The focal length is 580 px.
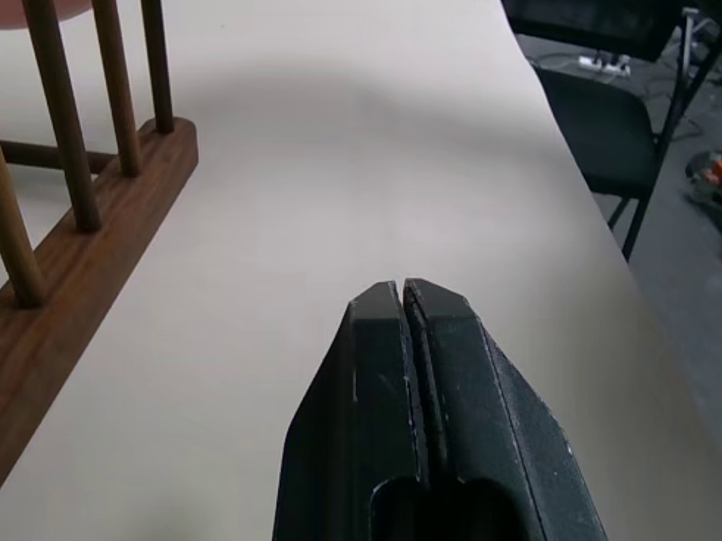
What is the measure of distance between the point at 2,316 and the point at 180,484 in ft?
0.221

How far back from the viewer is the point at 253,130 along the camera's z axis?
0.293m

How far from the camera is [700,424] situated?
0.594ft

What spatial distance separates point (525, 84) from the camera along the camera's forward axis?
389 mm

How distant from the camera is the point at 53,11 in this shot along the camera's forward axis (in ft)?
0.489

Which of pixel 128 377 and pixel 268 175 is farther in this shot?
pixel 268 175

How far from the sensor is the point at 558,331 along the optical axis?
0.674ft

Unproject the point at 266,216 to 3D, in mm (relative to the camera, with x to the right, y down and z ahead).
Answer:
(-39, -22, 237)

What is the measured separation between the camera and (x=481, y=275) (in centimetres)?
22.4

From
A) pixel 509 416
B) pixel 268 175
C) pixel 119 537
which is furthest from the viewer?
pixel 268 175

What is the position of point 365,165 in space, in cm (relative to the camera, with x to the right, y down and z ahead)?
(0.2, -5.1, 27.9)

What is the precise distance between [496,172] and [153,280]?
17.2 centimetres

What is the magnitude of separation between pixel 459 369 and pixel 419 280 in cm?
2.3

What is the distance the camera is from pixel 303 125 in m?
0.303

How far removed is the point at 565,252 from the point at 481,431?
0.195 m

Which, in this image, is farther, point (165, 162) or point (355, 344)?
point (165, 162)

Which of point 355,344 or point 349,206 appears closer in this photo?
point 355,344

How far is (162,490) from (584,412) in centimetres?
12.2

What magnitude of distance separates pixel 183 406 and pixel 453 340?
11.1 cm

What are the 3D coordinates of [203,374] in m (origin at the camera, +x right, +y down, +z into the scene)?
(-0.047, 0.031, 0.173)

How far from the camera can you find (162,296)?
196 mm

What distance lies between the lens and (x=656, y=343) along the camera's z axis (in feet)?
0.682

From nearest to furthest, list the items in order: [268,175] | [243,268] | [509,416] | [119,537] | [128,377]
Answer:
[509,416] → [119,537] → [128,377] → [243,268] → [268,175]
